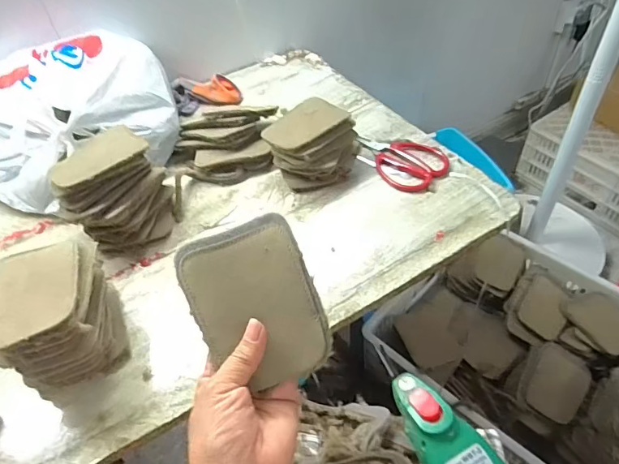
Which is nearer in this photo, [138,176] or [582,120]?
[138,176]

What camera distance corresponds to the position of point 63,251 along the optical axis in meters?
0.476

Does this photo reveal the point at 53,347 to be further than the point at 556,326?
No

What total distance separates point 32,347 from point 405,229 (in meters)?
0.434

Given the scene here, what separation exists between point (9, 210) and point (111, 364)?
1.186 ft

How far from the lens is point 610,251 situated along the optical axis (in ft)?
4.246

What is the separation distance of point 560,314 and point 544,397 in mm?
180

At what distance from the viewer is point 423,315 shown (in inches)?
39.87

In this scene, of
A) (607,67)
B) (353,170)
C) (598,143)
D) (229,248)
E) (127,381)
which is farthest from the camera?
(598,143)

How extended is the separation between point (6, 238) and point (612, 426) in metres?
0.957

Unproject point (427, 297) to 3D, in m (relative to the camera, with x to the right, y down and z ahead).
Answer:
(0.265, 0.146, 1.034)

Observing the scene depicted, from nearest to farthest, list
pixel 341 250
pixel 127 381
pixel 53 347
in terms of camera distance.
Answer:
1. pixel 53 347
2. pixel 127 381
3. pixel 341 250

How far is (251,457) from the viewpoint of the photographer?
285 millimetres

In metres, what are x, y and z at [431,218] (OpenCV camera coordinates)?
(0.162, -0.018, 0.613)

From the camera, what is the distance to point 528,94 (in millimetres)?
1641

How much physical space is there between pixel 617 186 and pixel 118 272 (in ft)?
4.118

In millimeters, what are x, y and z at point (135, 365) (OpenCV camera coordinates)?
(-187, 143, 497)

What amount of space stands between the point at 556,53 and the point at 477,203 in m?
1.212

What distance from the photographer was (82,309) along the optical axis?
0.435m

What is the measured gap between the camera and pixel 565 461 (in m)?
0.800

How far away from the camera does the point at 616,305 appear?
3.008 feet

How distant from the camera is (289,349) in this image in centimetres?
33.6

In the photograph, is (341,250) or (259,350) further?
(341,250)
